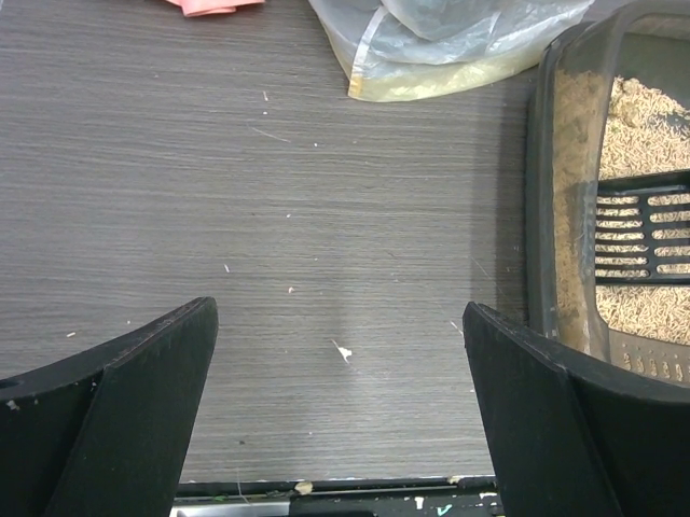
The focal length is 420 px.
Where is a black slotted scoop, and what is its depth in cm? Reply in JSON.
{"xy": [643, 210], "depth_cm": 38.6}
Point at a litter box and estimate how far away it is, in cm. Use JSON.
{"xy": [640, 43], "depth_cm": 37.7}
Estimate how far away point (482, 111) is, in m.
0.411
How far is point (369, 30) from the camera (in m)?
0.339
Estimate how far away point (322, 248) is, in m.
0.366
